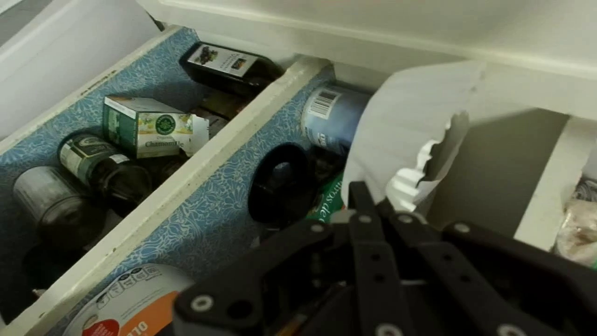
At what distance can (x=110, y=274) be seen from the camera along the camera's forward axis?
12.03 inches

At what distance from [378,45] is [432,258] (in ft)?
0.85

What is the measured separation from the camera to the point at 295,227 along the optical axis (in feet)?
0.40

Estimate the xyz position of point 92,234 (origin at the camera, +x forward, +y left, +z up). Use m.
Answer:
(0.450, 0.273, -0.086)

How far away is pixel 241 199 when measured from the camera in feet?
1.33

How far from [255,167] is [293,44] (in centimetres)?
15.1

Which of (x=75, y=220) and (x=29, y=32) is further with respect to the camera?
(x=29, y=32)

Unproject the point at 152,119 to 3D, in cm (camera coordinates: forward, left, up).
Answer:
(48.7, 21.0, 7.0)

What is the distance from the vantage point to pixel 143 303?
289mm

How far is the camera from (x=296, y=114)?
1.409ft

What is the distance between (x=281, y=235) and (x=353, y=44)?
0.27 meters

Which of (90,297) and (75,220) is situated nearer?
(90,297)

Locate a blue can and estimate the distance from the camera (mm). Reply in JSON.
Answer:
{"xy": [333, 116], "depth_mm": 410}

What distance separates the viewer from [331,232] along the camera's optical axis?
0.12 m

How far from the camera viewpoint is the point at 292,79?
0.41m

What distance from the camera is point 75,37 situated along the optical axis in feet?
1.83

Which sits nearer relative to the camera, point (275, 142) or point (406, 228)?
point (406, 228)

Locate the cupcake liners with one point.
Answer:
(401, 125)

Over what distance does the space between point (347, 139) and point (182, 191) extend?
0.19 meters
